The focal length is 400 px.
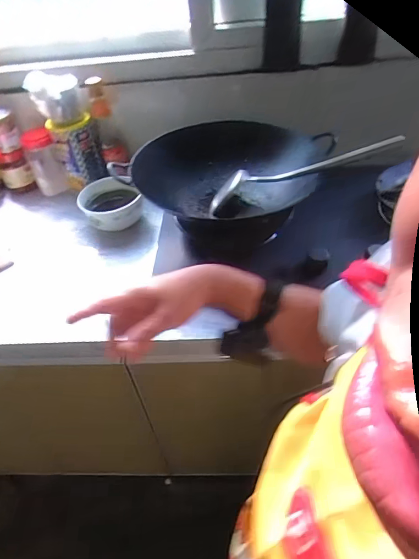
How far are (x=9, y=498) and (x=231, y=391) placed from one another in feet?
2.540

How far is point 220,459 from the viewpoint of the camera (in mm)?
1125

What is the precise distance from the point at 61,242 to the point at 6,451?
1.991 feet

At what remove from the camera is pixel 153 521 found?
1.127 metres

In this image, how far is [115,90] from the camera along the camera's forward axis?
0.968m

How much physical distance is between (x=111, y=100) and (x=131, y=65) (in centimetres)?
15.1

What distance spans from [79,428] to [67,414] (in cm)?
5.7

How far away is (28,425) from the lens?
1.060 meters

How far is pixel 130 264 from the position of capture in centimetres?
87.4

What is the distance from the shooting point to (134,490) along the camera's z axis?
120.8 centimetres

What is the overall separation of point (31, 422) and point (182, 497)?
1.574 feet

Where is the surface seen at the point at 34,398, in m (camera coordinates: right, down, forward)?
(-0.452, 0.308, 1.040)

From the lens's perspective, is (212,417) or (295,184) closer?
(295,184)

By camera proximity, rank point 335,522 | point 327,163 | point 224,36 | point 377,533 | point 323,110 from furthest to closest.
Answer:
point 323,110
point 224,36
point 327,163
point 335,522
point 377,533

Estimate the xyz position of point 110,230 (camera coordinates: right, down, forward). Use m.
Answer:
(-0.219, -0.107, 0.886)

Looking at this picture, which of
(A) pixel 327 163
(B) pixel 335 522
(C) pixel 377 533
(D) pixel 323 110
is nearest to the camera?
(C) pixel 377 533

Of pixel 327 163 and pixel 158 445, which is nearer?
pixel 327 163

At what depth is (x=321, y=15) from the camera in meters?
0.779

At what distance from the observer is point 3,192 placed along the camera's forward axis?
1.051m

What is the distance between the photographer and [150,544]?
1.085 m

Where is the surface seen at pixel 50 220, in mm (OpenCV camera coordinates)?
(-376, -140, 952)

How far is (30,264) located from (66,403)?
0.416m

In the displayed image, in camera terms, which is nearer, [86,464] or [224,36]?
[224,36]
